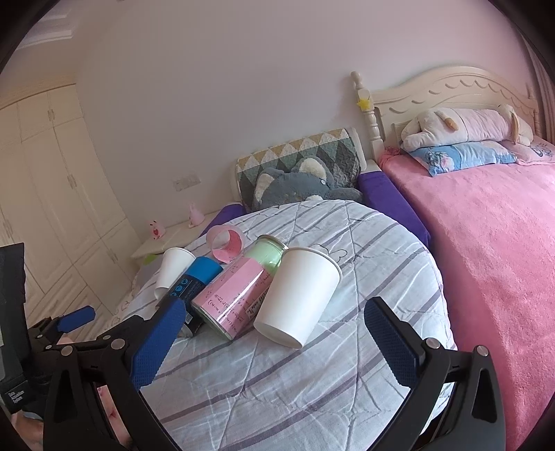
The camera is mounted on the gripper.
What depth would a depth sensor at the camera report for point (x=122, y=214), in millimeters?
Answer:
around 1783 mm
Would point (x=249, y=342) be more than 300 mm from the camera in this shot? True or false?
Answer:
false
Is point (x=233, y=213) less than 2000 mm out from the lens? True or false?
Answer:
true
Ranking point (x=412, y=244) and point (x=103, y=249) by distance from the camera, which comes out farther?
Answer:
point (x=103, y=249)
